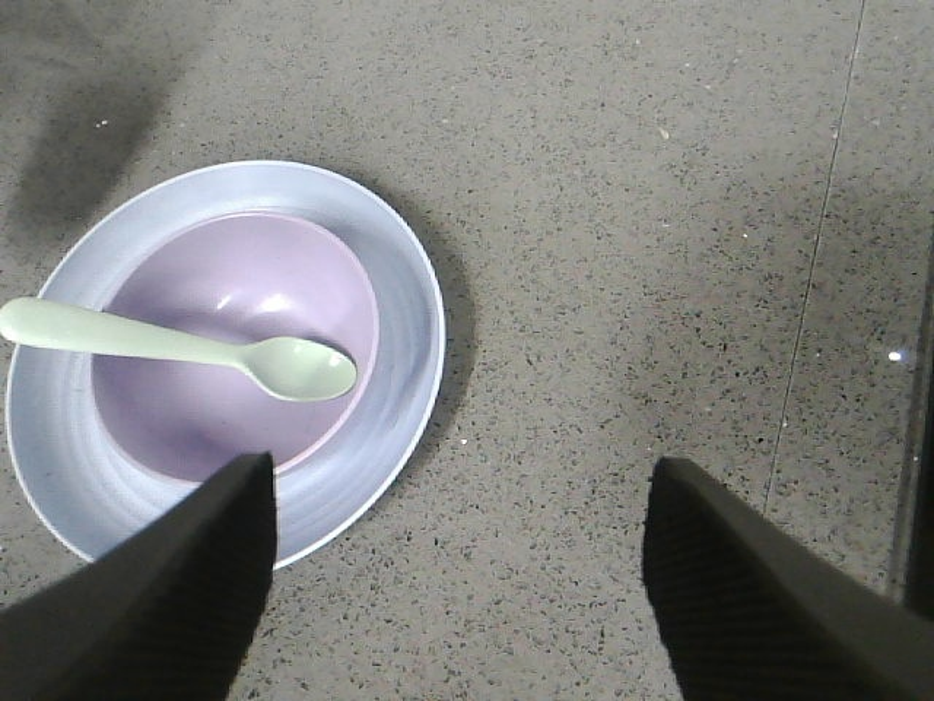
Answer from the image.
Query: To hold on to the mint-green spoon located at (x=296, y=368) with a single half-width crop, which side should I cut away, left or right?
Result: Right
Query: Sweeping your eyes across from the right edge, would the bowl located at (x=85, y=488) be seen before or after the midpoint?
Result: After
Query: If x were measured leftward from the right edge, which of the bowl located at (x=85, y=488) and the image centre would have the higher x, the object or the centre?
Result: The object
